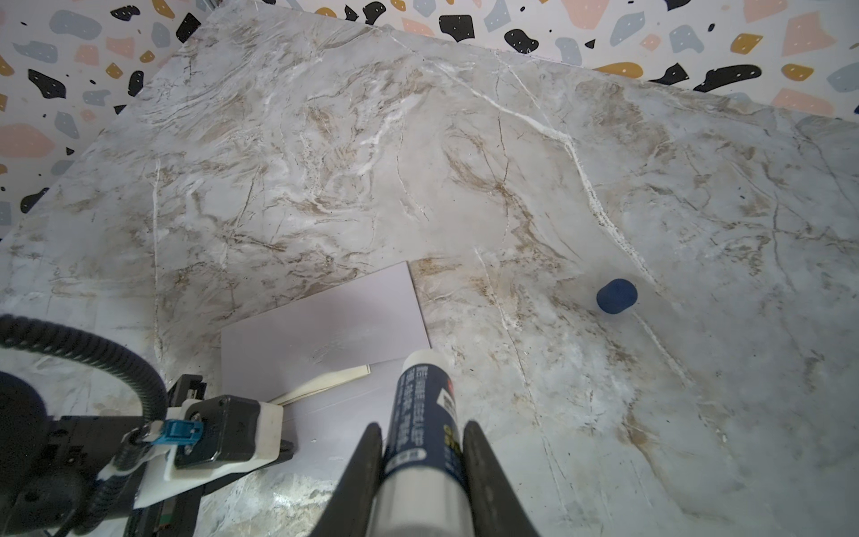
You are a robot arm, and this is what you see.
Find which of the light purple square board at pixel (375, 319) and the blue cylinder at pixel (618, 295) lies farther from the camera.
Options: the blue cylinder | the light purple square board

the light purple square board

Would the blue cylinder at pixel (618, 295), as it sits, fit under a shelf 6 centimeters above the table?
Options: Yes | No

Yes

